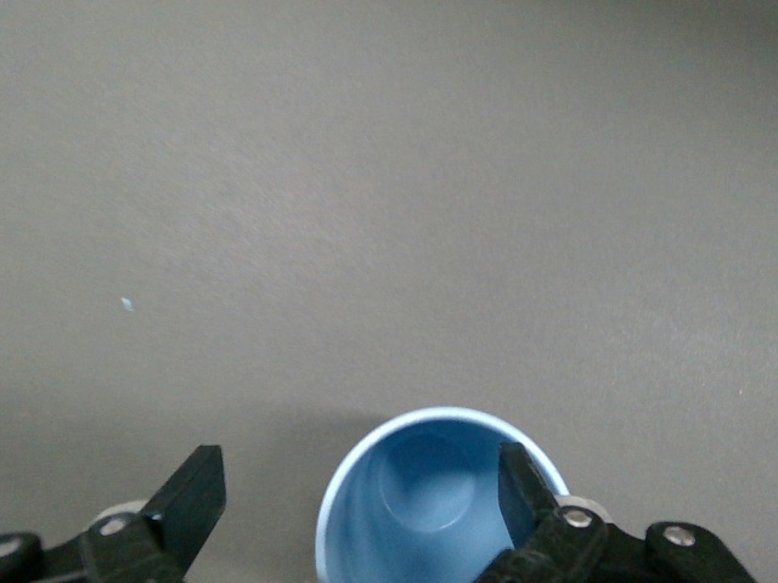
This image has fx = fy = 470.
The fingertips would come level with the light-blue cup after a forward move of 2.7 inches.
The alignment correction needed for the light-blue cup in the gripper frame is 0.7 inches right and 2.2 inches down.
